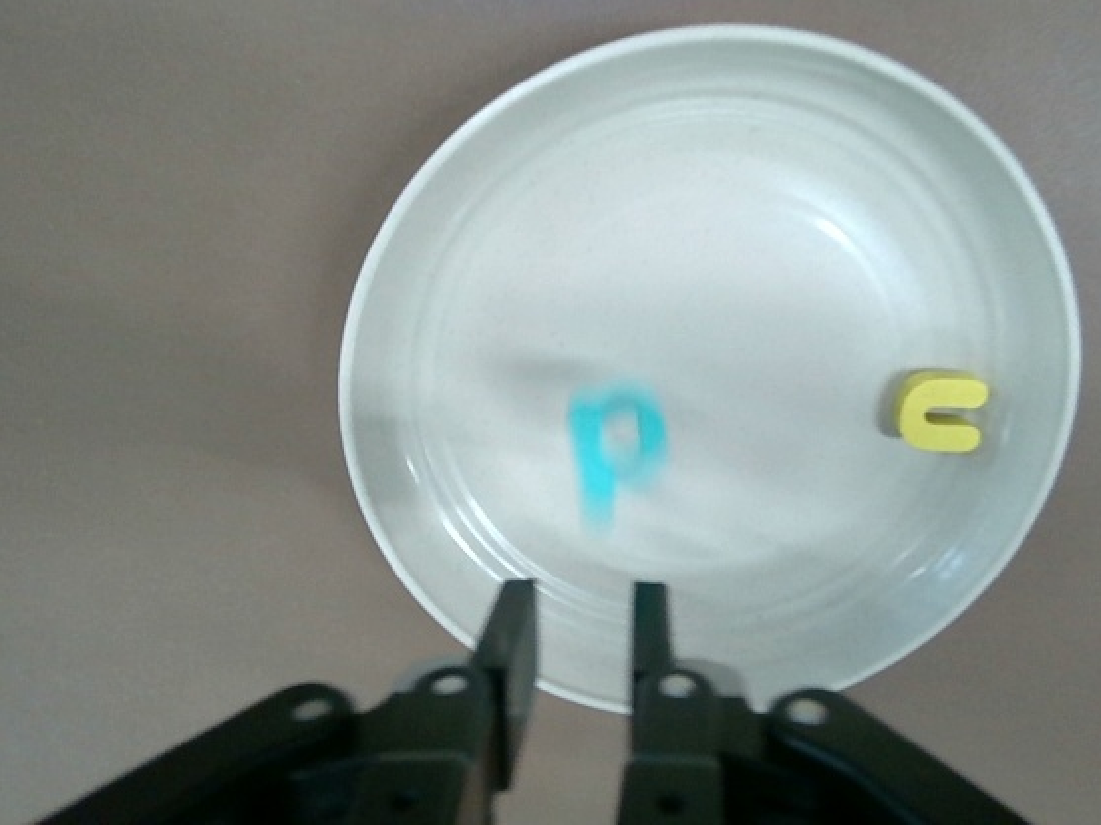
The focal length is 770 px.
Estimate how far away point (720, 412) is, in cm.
22.8
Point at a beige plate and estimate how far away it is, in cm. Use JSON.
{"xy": [694, 42], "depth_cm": 17.8}
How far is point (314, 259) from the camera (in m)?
0.21
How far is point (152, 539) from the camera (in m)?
0.24
